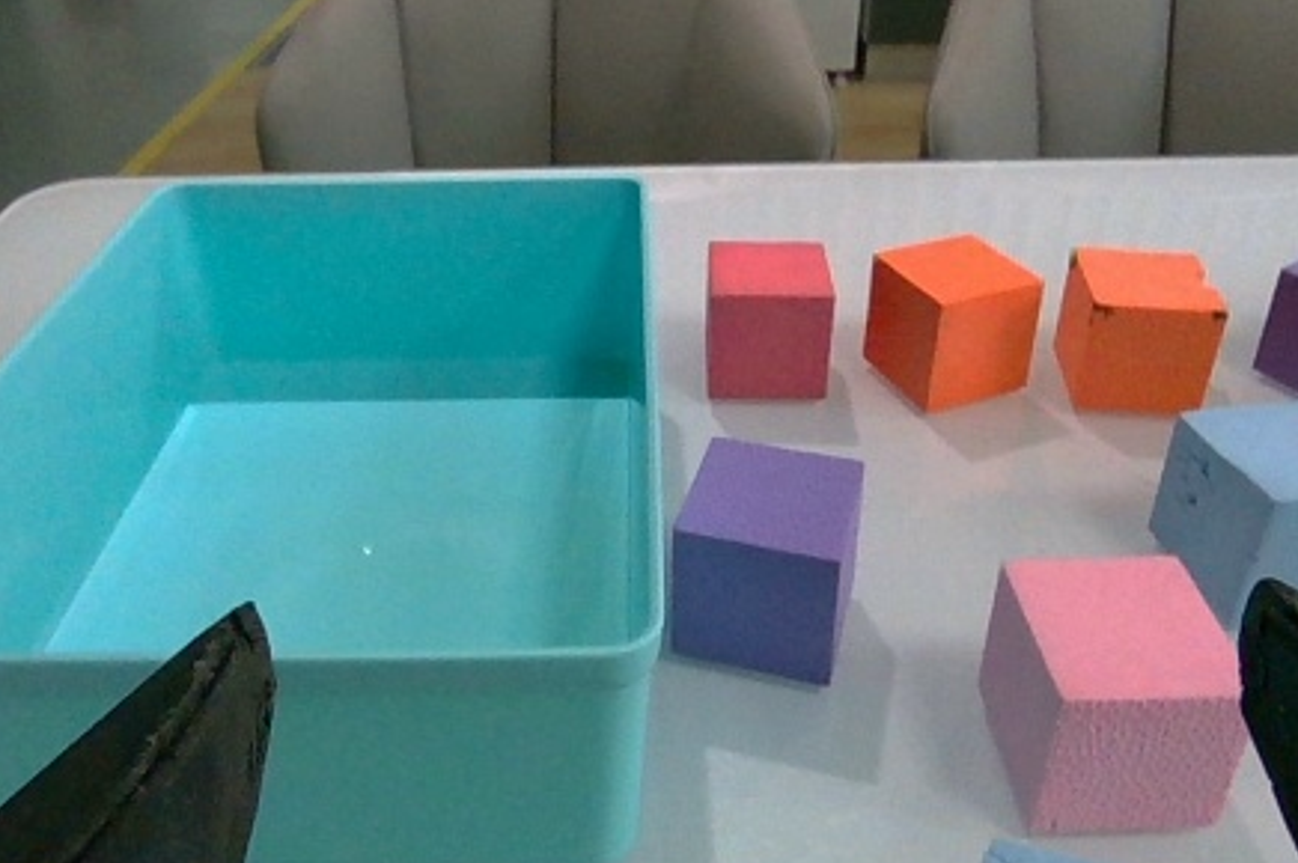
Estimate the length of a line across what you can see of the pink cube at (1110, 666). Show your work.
Actual size ≈ 8.3 cm
Opposite edges: (1106, 557), (1118, 830)
Apparent size = √((1118 − 1106)² + (830 − 557)²) = 273 px
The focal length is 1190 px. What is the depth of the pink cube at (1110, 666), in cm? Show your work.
Distance from the camera = focal length × actual size ÷ apparent size = 1190 × 8.3 ÷ 273 = 36.2 cm
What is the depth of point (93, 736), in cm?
8.2
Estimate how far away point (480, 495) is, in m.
0.527
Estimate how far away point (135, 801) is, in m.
0.076
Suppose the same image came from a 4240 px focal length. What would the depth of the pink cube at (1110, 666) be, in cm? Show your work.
Distance from the camera = focal length × actual size ÷ apparent size = 4240 × 8.3 ÷ 273 = 128.9 cm
